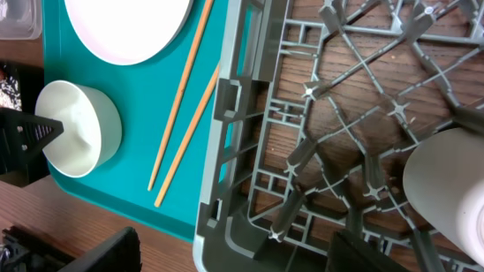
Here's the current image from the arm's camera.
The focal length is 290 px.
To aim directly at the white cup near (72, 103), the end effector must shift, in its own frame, down.
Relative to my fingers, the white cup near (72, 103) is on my left.
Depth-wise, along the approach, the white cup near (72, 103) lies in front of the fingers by 29 cm.
